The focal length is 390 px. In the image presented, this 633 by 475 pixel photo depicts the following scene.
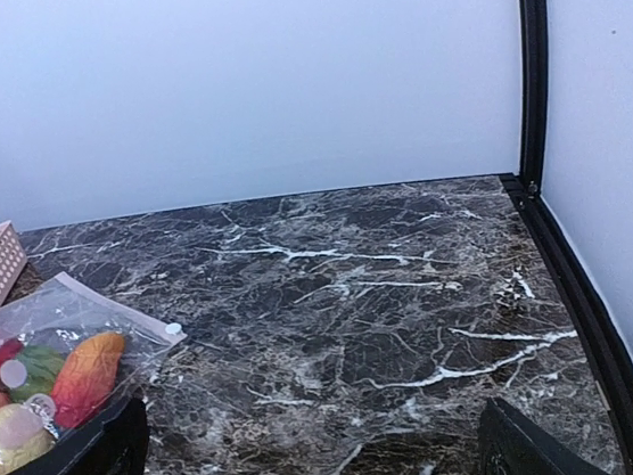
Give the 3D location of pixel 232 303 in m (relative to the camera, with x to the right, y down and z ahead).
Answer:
(-0.089, 0.071, 0.408)

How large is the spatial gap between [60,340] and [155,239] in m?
0.243

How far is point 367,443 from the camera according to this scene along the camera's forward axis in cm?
25.4

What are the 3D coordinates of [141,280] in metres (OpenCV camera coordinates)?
(-0.227, 0.057, 0.472)

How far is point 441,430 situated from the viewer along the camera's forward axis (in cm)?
25.0

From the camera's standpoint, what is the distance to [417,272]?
39.1cm

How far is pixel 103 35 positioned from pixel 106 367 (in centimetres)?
49.2

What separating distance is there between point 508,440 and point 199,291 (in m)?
0.400

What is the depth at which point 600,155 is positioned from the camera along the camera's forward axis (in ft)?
1.067

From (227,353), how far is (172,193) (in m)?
0.381

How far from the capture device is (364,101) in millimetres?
519

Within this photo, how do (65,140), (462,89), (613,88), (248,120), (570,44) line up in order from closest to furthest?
(613,88)
(570,44)
(462,89)
(248,120)
(65,140)

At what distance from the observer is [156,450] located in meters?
0.271

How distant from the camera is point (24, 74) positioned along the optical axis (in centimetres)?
53.6

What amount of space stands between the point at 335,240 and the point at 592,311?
29.7 centimetres

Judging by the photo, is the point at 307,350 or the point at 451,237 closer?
the point at 307,350

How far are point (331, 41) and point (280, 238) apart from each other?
0.889 feet

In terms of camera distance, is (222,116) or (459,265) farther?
(222,116)

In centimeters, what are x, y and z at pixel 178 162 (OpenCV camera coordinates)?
(-22.7, -12.2, 60.5)

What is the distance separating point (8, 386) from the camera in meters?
0.249

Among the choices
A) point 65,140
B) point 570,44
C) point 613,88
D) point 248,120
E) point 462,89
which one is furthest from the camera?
point 65,140

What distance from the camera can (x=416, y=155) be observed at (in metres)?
0.552

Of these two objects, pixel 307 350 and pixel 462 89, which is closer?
pixel 307 350
